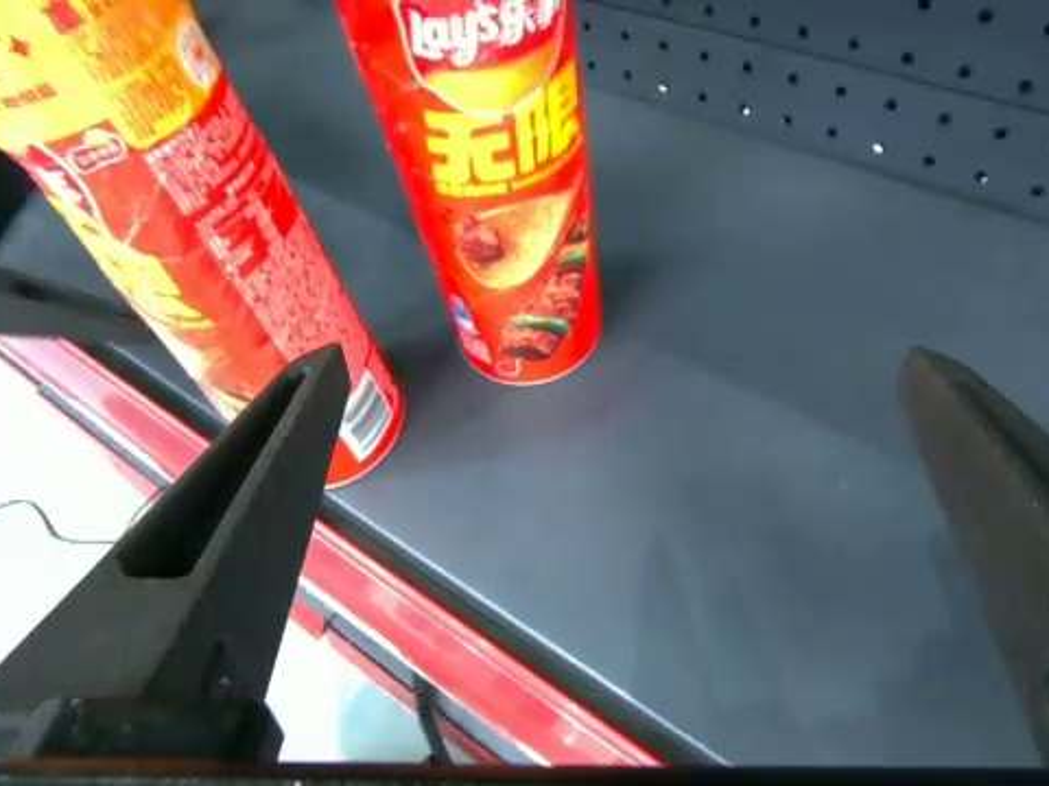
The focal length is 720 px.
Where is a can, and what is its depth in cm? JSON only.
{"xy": [468, 62], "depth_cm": 17.7}
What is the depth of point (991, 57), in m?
0.302
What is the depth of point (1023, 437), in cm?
9.4
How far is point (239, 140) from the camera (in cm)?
17.4
